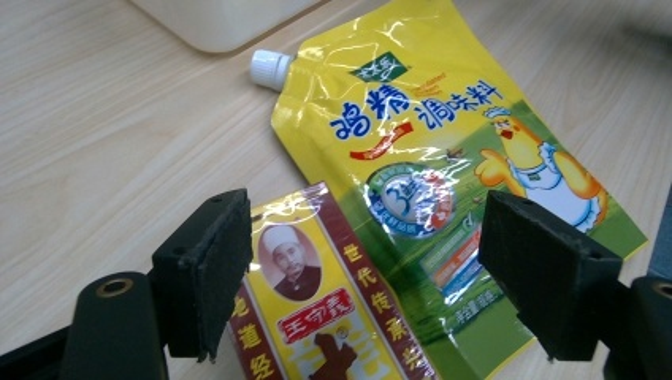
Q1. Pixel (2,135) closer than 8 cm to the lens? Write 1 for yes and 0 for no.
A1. 0

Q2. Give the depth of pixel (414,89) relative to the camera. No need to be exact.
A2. about 20 cm

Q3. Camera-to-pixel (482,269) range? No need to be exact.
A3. about 15 cm

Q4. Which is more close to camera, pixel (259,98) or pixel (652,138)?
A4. pixel (259,98)

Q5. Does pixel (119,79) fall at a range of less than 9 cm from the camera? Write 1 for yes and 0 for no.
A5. 0

